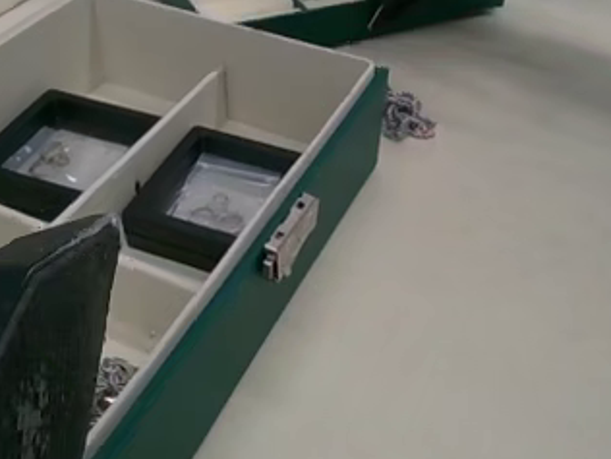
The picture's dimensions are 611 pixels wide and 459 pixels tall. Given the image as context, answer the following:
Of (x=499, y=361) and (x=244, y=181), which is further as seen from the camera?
(x=244, y=181)

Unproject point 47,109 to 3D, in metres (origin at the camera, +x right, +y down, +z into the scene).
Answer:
(-0.126, -0.059, 0.369)

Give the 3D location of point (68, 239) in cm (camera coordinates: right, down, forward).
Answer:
(-2.6, 0.1, 8.4)

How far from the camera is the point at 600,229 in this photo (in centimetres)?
35.2

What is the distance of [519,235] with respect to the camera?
34.7 cm

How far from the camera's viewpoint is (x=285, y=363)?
293 mm

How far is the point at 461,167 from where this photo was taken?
381 millimetres

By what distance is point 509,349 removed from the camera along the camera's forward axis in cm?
30.1

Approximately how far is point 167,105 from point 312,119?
0.270ft

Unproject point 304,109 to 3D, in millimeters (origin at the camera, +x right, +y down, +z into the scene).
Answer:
(-1, -58, 367)

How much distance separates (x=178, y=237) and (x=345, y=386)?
0.092m

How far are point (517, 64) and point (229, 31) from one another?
0.620 ft

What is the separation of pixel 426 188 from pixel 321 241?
7.1 cm

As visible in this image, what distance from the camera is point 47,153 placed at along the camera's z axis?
35.7cm

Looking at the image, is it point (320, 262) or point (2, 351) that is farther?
point (320, 262)

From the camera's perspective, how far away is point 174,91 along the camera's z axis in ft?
1.292

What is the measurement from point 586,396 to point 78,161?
0.790 feet

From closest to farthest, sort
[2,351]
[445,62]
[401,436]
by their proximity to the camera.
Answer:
[2,351] → [401,436] → [445,62]

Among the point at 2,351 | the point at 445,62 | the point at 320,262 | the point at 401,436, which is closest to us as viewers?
the point at 2,351

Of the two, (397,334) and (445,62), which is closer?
(397,334)

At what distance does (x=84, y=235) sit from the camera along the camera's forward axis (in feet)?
0.282

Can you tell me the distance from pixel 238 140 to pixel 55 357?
28.1 centimetres

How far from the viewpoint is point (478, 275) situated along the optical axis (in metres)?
0.329
